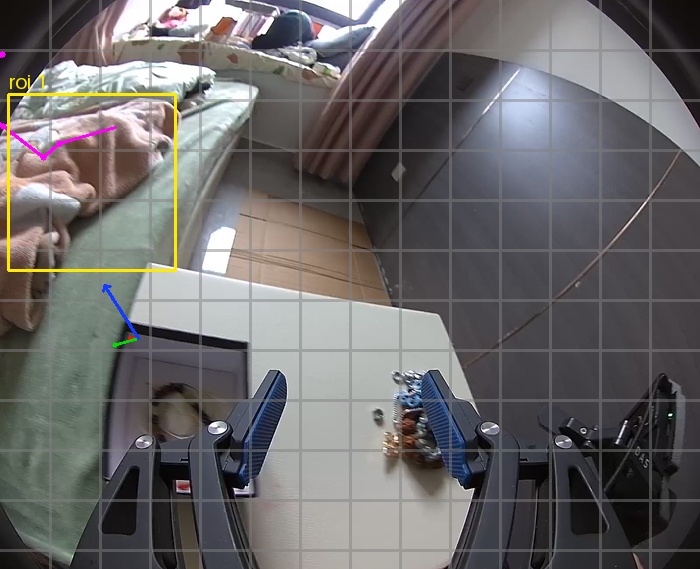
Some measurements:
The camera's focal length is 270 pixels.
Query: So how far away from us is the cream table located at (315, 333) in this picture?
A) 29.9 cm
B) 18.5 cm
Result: A
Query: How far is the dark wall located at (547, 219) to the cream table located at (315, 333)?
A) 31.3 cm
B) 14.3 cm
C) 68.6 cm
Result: C
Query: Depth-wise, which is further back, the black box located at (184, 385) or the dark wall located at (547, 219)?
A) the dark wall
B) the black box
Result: A
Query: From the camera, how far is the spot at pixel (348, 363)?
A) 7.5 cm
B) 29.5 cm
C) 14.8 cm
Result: B
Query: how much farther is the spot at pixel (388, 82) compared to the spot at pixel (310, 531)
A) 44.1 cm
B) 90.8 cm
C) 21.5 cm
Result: B
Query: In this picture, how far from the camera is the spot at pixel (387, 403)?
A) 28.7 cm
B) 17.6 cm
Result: A
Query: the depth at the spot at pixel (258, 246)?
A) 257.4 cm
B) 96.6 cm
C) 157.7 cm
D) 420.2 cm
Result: B
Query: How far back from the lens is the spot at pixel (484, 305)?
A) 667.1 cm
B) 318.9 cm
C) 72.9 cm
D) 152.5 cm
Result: C
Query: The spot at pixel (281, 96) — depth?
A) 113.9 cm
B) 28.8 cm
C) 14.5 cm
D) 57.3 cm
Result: A
